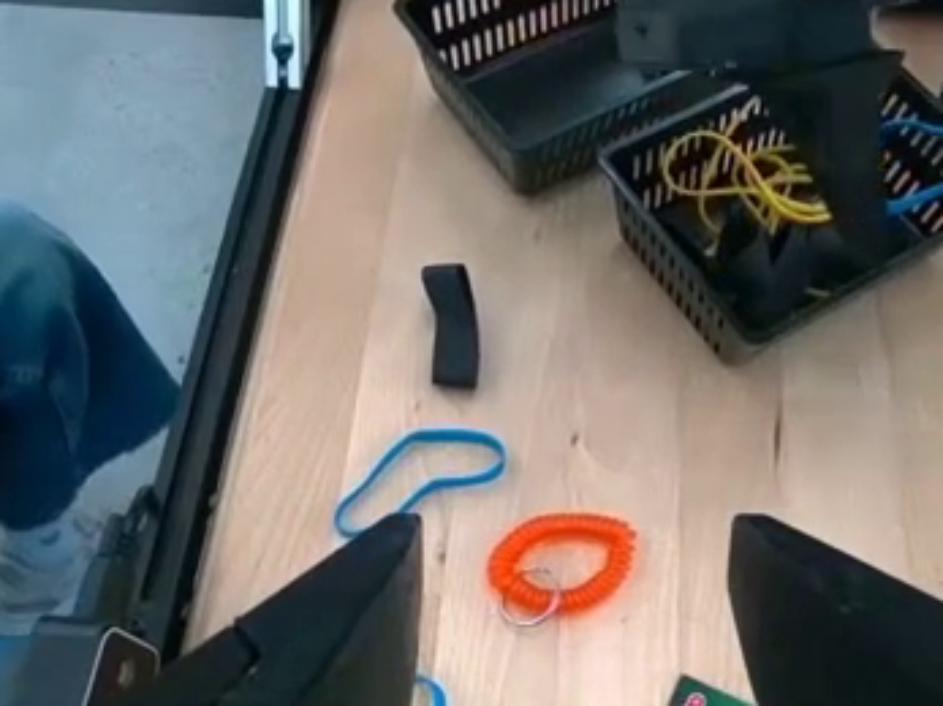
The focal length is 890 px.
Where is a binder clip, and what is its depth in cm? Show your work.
Pixel: (449, 321)
Edges: (445, 263), (459, 390)
Apparent span = √((459 − 445)² + (390 − 263)²) = 128 px
Actual span ≈ 5.7 cm
Distance = focal length × actual span ÷ apparent span = 890 × 5.7 ÷ 128 = 39.6 cm
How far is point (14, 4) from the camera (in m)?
1.664
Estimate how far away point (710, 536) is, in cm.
36.3
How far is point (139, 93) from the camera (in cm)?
155.8
